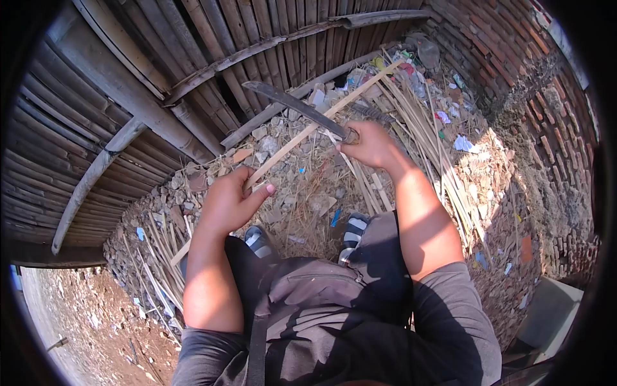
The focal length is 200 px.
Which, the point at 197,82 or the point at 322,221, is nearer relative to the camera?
the point at 197,82

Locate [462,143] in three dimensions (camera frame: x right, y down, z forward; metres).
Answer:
(0.840, -0.247, 0.788)

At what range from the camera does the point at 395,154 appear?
32.2cm

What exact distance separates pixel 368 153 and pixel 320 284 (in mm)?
257

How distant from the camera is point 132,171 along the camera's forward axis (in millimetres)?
551

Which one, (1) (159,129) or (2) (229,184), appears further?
(1) (159,129)

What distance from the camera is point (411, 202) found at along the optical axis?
0.996ft

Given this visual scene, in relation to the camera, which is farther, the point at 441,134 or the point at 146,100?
the point at 441,134

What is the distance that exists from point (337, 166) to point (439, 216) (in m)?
0.533

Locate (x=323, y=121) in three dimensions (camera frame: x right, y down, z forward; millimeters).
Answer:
(33, -126, 348)

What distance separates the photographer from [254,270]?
391 millimetres

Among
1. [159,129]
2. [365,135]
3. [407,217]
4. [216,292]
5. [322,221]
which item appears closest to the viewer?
[216,292]

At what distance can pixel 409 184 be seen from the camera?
1.003 feet

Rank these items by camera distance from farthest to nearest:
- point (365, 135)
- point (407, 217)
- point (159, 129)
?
point (159, 129) > point (365, 135) > point (407, 217)

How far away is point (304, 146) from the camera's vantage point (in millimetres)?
770

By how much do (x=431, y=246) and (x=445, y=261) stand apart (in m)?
0.041

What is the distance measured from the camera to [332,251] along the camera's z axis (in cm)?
75.0

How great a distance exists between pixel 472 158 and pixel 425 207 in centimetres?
84.4

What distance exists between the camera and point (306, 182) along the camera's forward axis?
29.52 inches

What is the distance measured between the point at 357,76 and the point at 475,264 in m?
1.175

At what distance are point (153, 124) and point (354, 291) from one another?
63.5cm

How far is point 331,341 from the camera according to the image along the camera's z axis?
230 millimetres

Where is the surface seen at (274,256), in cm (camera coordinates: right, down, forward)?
(-11.0, 23.4, 66.2)
